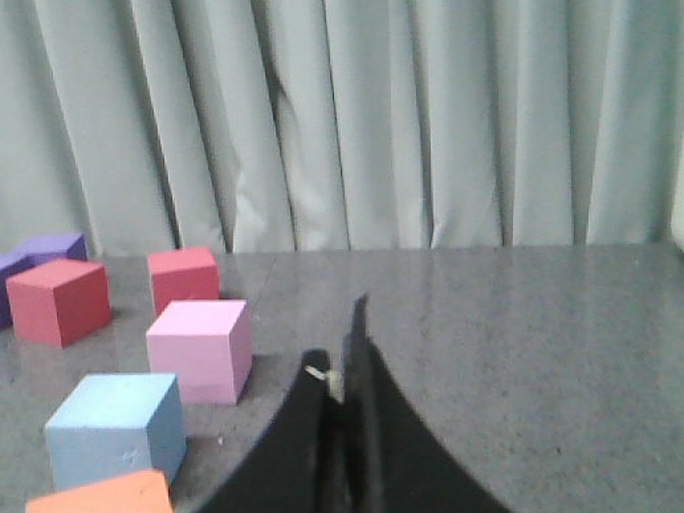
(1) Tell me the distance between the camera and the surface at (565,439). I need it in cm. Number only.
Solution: 44.9
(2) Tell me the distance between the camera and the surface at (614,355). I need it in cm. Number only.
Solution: 55.5
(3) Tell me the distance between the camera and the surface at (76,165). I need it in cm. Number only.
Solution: 82.4
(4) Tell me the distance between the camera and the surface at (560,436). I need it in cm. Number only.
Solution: 45.2
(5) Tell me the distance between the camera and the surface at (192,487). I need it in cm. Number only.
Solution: 41.5
